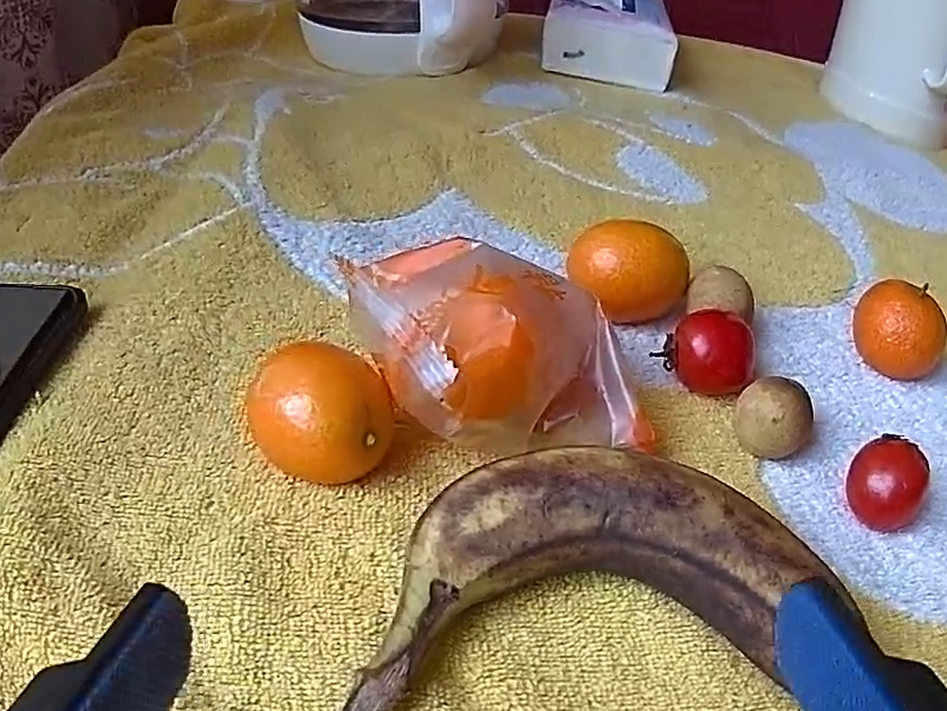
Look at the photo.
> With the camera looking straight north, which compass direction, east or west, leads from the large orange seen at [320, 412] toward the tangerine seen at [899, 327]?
east
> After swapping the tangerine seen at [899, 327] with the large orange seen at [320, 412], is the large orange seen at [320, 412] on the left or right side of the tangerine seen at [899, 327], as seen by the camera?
right
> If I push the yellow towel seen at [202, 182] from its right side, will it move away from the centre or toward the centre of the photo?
away from the centre
